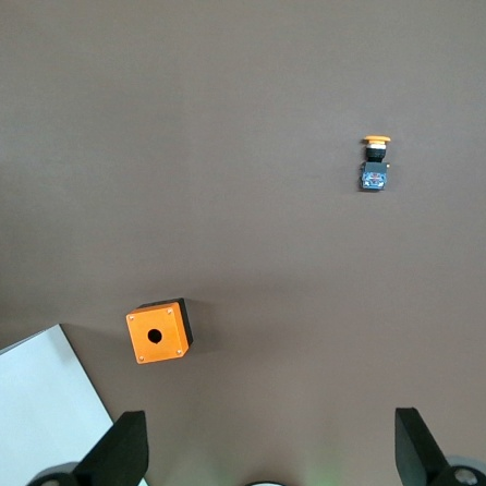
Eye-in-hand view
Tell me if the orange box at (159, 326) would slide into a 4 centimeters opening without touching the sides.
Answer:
no
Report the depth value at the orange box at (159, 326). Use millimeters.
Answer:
621 millimeters.
